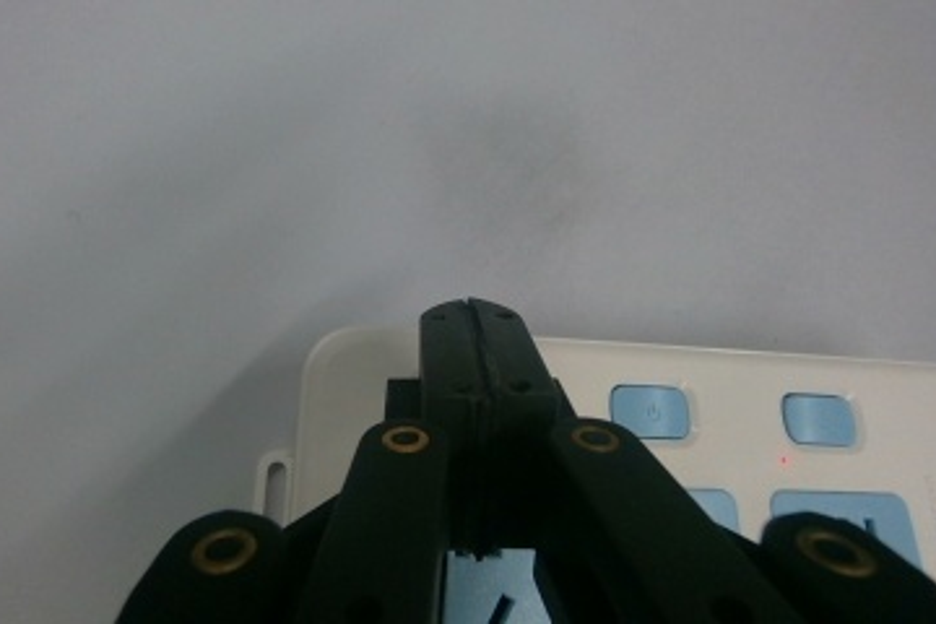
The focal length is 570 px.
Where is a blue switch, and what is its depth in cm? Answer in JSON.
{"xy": [648, 409], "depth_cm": 12.5}
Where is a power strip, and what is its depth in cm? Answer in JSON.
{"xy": [786, 435], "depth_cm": 12.8}
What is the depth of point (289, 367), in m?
0.145
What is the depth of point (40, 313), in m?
0.140
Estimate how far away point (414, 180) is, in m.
0.167
